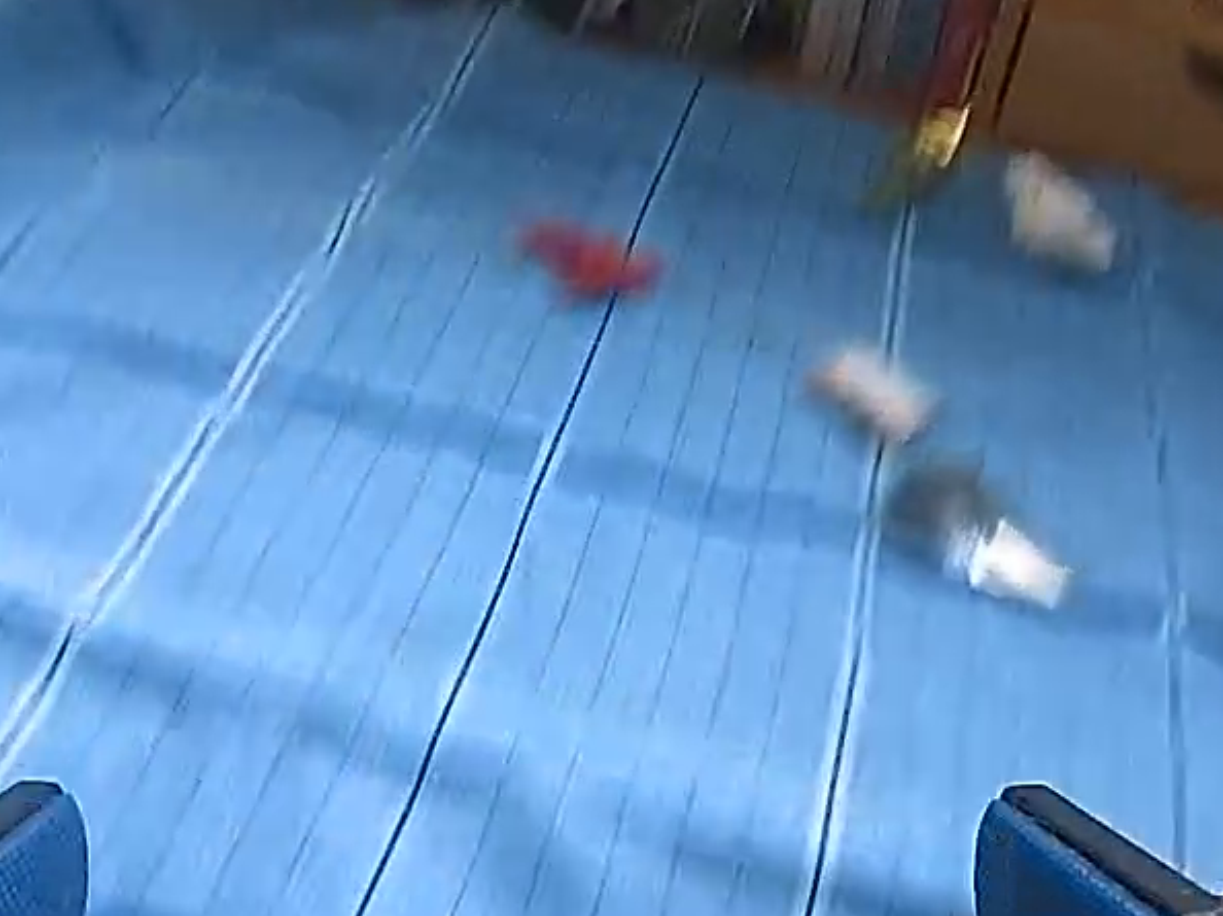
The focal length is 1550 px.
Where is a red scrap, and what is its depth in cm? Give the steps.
Location: (589, 262)
Opposite edges: (521, 232), (641, 291)
Size in the image = sqrt((641 - 521)^2 + (291 - 232)^2) = 134 px
Actual size ≈ 5.4 cm
Distance = focal length * actual size / size in the image = 1550 * 5.4 / 134 = 62.5 cm
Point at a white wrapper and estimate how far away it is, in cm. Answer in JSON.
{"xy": [874, 392], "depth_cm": 55.5}
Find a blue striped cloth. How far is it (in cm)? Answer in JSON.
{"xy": [143, 577], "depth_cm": 45.1}
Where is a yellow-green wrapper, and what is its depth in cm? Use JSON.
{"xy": [935, 149], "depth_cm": 67.7}
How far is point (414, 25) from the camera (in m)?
0.740
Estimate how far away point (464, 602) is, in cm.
46.2
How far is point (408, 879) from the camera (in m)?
0.381
